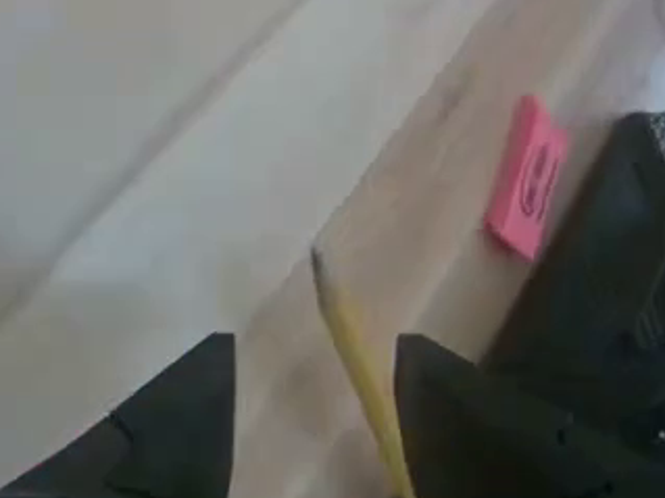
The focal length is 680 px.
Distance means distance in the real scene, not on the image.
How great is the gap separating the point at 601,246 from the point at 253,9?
0.16m

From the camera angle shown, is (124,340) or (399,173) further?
(399,173)

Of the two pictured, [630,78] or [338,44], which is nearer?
[338,44]

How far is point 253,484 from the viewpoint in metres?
0.16

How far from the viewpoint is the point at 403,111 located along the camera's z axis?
18.8cm

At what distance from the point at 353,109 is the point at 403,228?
0.04 m

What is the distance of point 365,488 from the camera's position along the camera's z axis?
0.19m

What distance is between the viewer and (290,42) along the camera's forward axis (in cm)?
16.0

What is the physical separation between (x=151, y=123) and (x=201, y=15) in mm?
27

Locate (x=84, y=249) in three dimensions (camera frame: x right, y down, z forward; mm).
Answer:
(-49, 0, 128)

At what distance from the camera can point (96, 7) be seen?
12.7cm

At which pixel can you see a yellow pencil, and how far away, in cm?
[365, 392], 18.3 cm

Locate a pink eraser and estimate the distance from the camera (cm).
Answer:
(530,176), 22.0 cm

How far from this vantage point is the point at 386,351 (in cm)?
18.9

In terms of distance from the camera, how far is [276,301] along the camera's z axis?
0.16 metres

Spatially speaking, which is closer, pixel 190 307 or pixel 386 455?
pixel 190 307

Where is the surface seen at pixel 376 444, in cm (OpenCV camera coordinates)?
(1.1, 5.3, 18.7)

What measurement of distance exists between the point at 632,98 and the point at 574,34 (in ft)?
0.16

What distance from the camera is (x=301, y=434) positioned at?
0.17 metres
